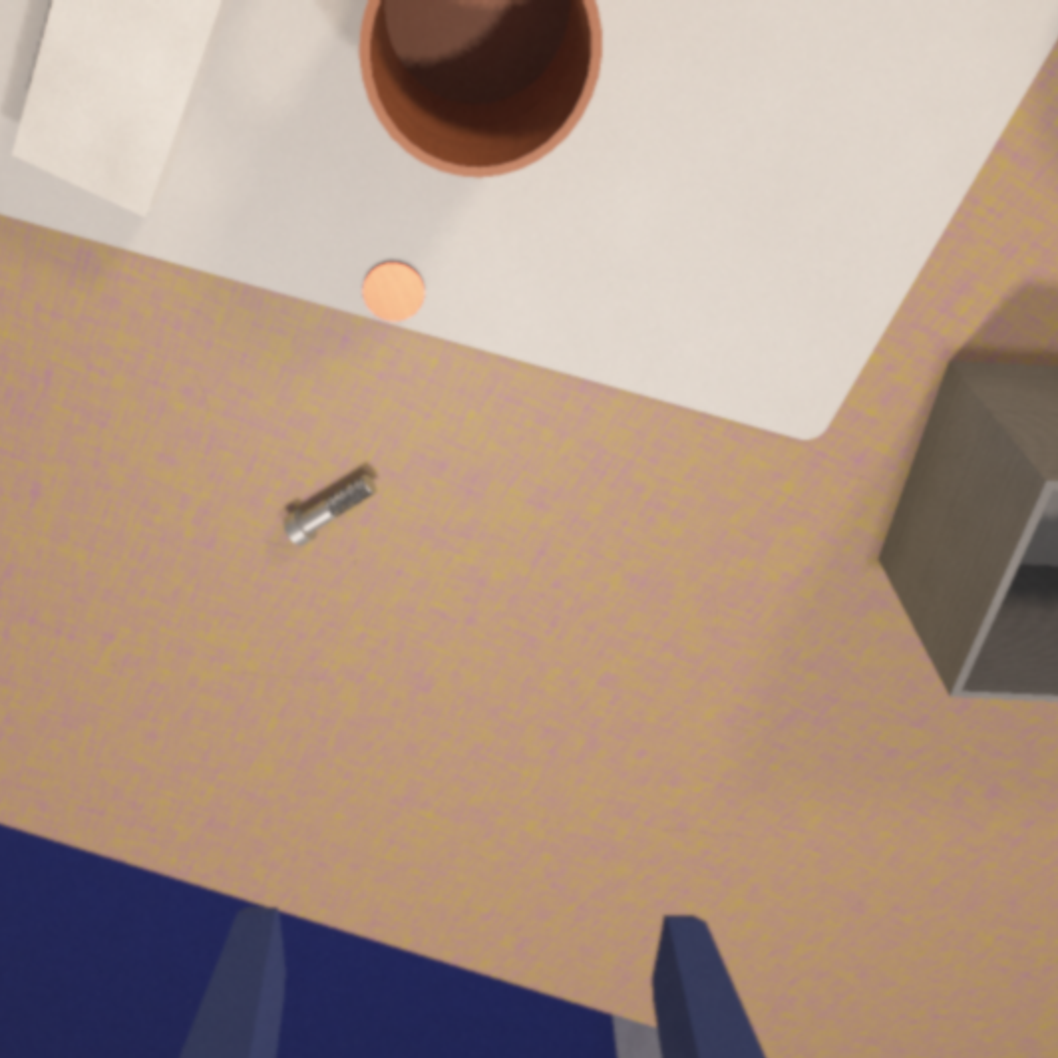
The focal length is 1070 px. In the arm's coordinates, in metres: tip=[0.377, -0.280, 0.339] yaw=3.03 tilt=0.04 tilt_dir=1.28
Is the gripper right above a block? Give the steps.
Block: at (118, 92)
Going straight down, the gripper lands at: (463, 111)
Error right in the image ~ -0.113 m
Error up in the image ~ 0.012 m
Image right, in the arm's axes = (cos(yaw), sin(yaw)) = (cos(3.03), sin(3.03)) = (-0.994, 0.111)
Image up, in the arm's axes = (-sin(yaw), cos(yaw)) = (-0.111, -0.994)
Move = error right * image right + error up * image up = -0.113 * (-0.994, 0.111) + 0.012 * (-0.111, -0.994) = (0.111, -0.024) m
Target = tip + move = (0.377, -0.280) + (0.111, -0.024) = (0.488, -0.304) m
Length of the move = sqrt(0.111**2 + (-0.024)**2) = 0.114 m
Lined up (within 0.02 m)? 0.114 >= 0.02, so no
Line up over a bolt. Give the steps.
Bolt: at (327, 512)
Going straight down, the gripper lands at: (463, 111)
Error right in the image ~ -0.055 m
Error up in the image ~ -0.166 m
Image right, in the arm's axes = (cos(yaw), sin(yaw)) = (cos(3.03), sin(3.03)) = (-0.994, 0.111)
Image up, in the arm's axes = (-sin(yaw), cos(yaw)) = (-0.111, -0.994)
Move = error right * image right + error up * image up = -0.055 * (-0.994, 0.111) + (-0.166) * (-0.111, -0.994) = (0.073, 0.159) m
Target = tip + move = (0.377, -0.280) + (0.073, 0.159) = (0.450, -0.121) m
Length of the move = sqrt(0.073**2 + 0.159**2) = 0.175 m
Lined up before the move (within 0.02 m)? 0.175 >= 0.02, so no
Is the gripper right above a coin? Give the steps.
Coin: at (394, 291)
Going straight down, the gripper lands at: (463, 111)
Error right in the image ~ -0.025 m
Error up in the image ~ -0.067 m
Image right, in the arm's axes = (cos(yaw), sin(yaw)) = (cos(3.03), sin(3.03)) = (-0.994, 0.111)
Image up, in the arm's axes = (-sin(yaw), cos(yaw)) = (-0.111, -0.994)
Move = error right * image right + error up * image up = -0.025 * (-0.994, 0.111) + (-0.067) * (-0.111, -0.994) = (0.032, 0.064) m
Target = tip + move = (0.377, -0.280) + (0.032, 0.064) = (0.409, -0.216) m
Length of the move = sqrt(0.032**2 + 0.064**2) = 0.072 m
Lined up (within 0.02 m)? 0.072 >= 0.02, so no
